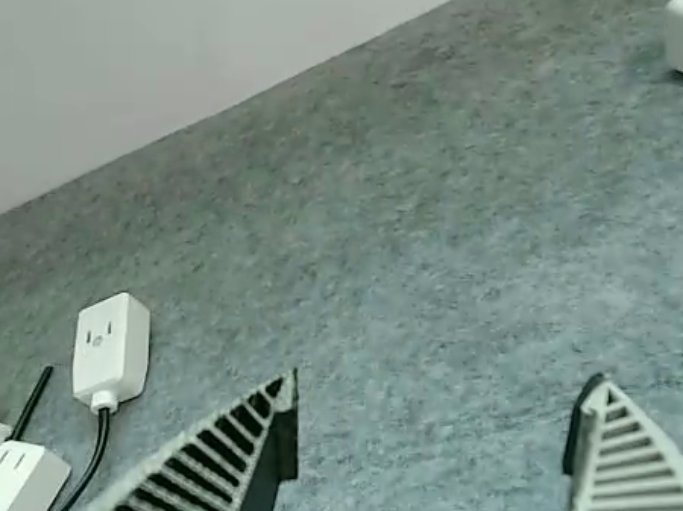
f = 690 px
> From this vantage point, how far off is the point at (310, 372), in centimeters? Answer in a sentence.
The point at (310, 372) appears at a camera distance of 26.5 cm.
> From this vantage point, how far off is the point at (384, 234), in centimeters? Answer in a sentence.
The point at (384, 234) appears at a camera distance of 30.2 cm.
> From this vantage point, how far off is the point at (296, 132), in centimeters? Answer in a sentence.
The point at (296, 132) appears at a camera distance of 39.0 cm.
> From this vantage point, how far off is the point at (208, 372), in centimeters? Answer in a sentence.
The point at (208, 372) appears at a camera distance of 28.7 cm.
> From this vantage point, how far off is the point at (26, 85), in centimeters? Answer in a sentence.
The point at (26, 85) appears at a camera distance of 45.3 cm.
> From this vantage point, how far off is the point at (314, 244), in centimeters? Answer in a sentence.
The point at (314, 244) appears at a camera distance of 31.5 cm.
